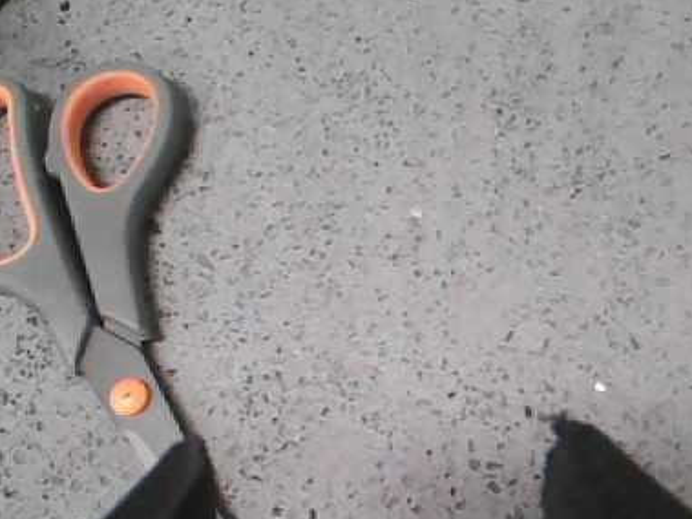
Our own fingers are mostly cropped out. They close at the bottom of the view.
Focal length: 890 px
| distance from camera to the scissors | 25cm. |
| the scissors sideways distance from gripper | Left: 8cm. |
